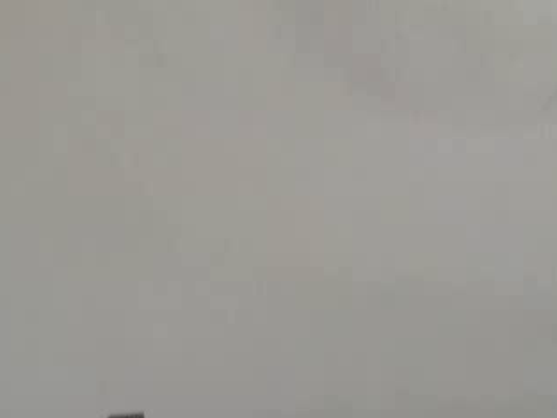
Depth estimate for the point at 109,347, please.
About 24.6 centimetres from the camera.
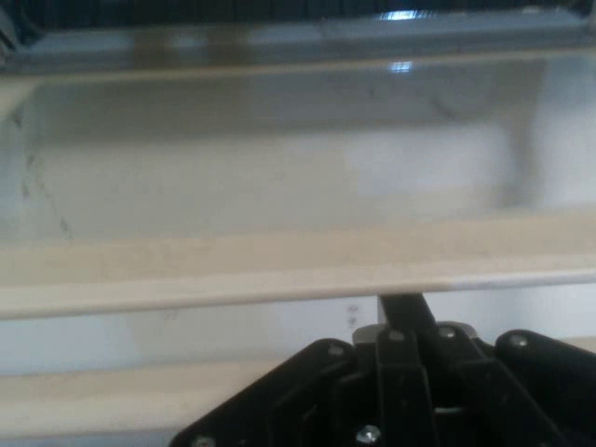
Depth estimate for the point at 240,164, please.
About 25.4 centimetres from the camera.
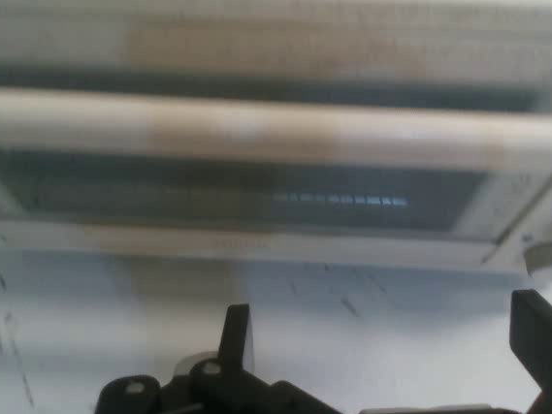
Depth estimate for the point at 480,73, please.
About 26.7 centimetres from the camera.
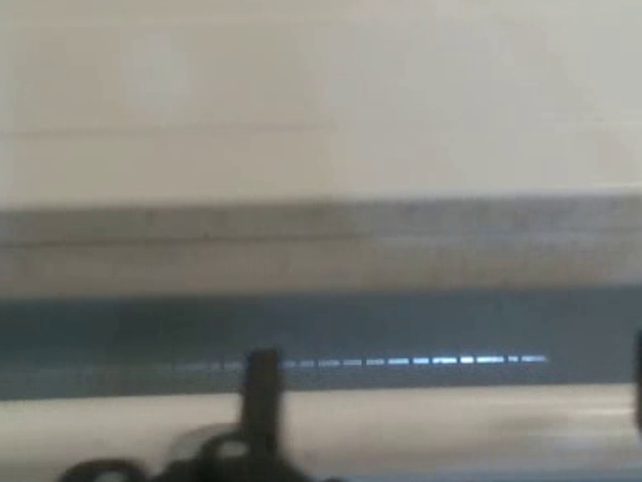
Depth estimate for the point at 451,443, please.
About 21.7 centimetres from the camera.
